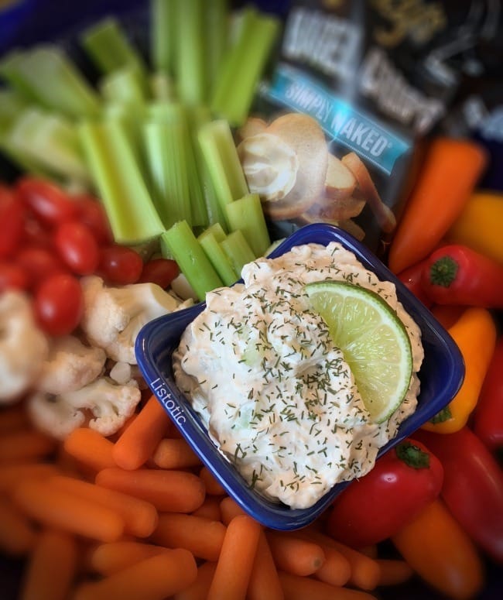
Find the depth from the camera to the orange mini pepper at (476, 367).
Around 357 millimeters.
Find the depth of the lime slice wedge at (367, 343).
Around 311 millimeters.
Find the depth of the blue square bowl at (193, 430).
Around 302 millimeters.
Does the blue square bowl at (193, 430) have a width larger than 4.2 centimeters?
Yep.
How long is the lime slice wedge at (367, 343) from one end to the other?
Around 47 millimeters.
